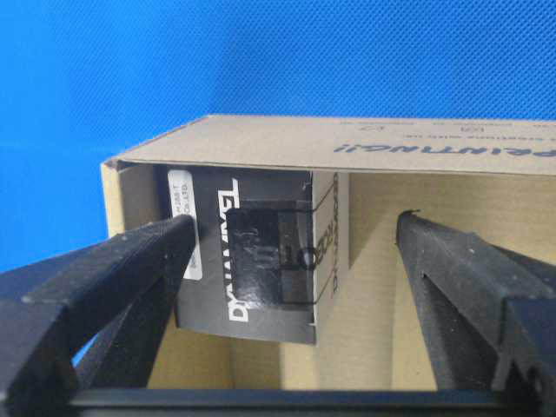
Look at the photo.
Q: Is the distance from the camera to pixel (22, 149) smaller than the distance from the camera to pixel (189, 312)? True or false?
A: False.
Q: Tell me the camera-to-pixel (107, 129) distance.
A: Approx. 22.6 centimetres.
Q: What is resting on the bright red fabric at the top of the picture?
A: The fabric is blue, not red, and an open cardboard box is on it.
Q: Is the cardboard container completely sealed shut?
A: No, it's open.
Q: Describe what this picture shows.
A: Two dark gripper fingers reach into an open cardboard box on a blue textured surface, with a small black box with white lettering inside.
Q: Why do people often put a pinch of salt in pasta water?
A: It seasons the pasta as it cooks.
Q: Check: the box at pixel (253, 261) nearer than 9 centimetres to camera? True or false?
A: False.
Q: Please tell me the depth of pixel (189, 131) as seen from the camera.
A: Approx. 18.5 centimetres.
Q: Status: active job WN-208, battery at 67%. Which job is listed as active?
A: WN-208
